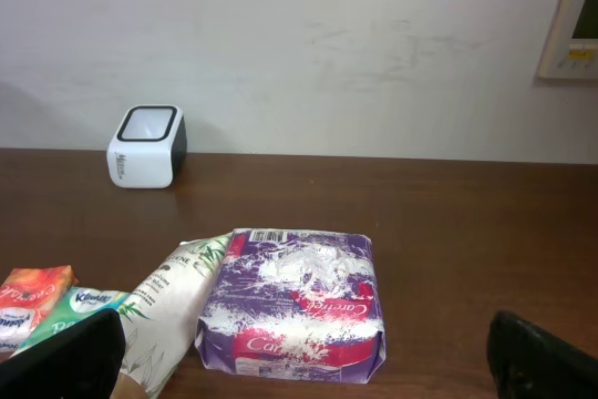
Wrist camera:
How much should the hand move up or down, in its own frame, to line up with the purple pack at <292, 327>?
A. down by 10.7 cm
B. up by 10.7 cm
A
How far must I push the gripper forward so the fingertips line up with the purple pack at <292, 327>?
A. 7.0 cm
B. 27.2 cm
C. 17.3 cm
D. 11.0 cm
D
